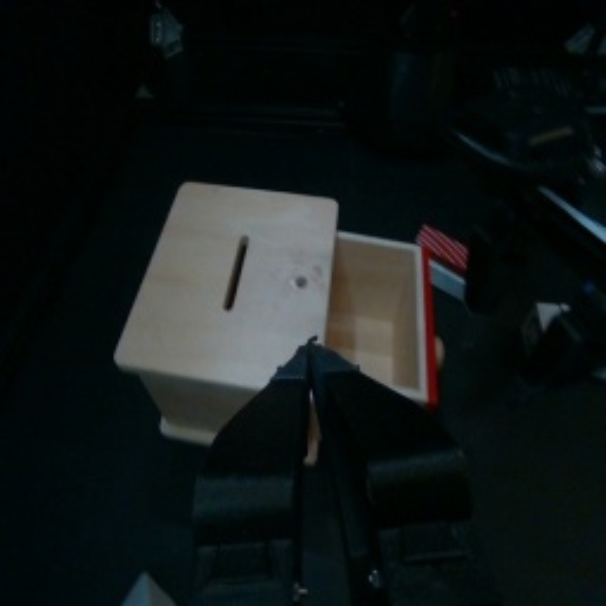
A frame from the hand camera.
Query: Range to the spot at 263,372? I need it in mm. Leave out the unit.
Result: 266
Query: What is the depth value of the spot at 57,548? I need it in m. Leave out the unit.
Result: 0.317
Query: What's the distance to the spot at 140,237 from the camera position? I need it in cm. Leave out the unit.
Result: 47.8
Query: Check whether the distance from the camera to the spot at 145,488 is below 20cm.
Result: nope
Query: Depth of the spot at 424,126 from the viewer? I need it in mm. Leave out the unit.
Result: 523
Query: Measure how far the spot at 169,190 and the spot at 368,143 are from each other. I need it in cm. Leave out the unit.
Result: 29.2
